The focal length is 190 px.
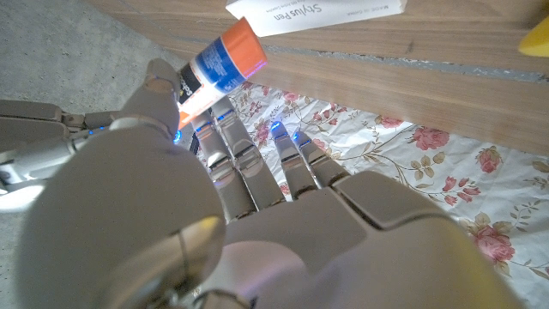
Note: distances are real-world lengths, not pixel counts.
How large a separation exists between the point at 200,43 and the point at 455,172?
2.057ft

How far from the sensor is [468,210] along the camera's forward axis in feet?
1.214

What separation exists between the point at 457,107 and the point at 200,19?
0.440 meters

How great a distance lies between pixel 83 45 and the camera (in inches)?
20.69

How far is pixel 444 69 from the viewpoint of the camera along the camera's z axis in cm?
21.9

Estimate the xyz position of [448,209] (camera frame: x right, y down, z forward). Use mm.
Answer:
(357, 94, 385)

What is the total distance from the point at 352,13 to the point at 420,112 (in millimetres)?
288

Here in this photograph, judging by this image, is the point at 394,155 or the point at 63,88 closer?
the point at 394,155

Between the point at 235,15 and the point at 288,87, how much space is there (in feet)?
1.051

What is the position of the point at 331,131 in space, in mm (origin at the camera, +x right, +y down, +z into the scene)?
(171, -69, 535)

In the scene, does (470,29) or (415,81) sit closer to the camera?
(470,29)

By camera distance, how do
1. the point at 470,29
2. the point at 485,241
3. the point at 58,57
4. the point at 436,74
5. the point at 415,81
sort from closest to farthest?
the point at 470,29, the point at 436,74, the point at 415,81, the point at 485,241, the point at 58,57

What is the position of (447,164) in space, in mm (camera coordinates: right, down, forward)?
(367, 10, 398)

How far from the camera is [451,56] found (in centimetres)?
19.4

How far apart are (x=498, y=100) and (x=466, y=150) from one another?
200 millimetres

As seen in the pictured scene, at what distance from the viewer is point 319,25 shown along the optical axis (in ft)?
0.651

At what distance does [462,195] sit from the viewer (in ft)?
1.240

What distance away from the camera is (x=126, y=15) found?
485 mm

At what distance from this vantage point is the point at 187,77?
4.45 inches

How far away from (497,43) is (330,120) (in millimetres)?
379

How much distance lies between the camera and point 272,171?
0.623 m

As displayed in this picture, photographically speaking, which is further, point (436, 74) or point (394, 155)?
point (394, 155)

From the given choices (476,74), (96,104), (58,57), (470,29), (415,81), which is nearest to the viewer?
(470,29)
